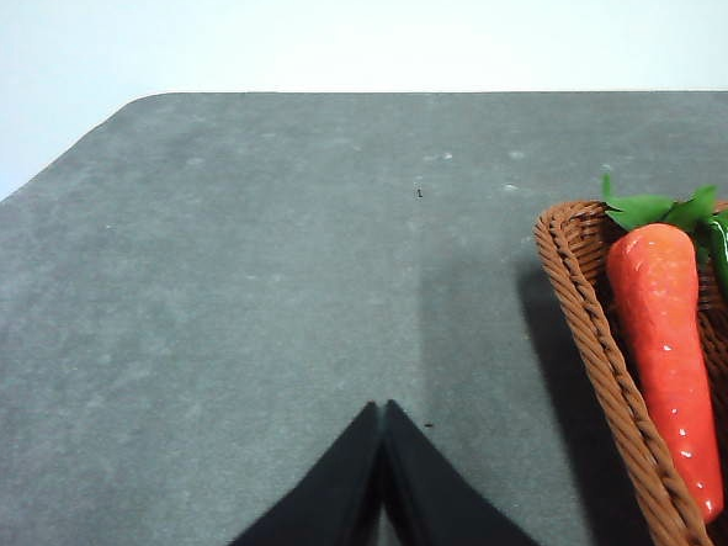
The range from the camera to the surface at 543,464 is 248 millimetres.
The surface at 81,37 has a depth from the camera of 702 millimetres.
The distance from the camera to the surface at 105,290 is 373 millimetres.
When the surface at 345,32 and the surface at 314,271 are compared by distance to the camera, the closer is the surface at 314,271.
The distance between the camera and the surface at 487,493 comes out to 238 millimetres.
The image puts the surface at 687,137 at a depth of 565 millimetres.
